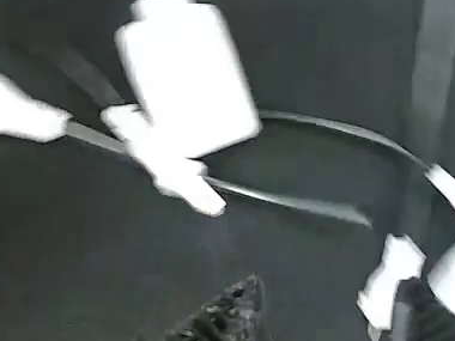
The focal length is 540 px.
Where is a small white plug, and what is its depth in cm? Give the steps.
Position in the image: (179, 176)
Edges: (103, 111), (222, 212)
Size in the image = sqrt((222 - 103)^2 + (212 - 111)^2) = 156 px
Physical size: about 6.1 cm
Distance = focal length * physical size / size in the image = 540 * 6.1 / 156 = 21.1 cm
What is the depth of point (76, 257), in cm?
23.4
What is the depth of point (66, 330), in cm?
24.5
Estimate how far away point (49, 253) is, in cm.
23.2
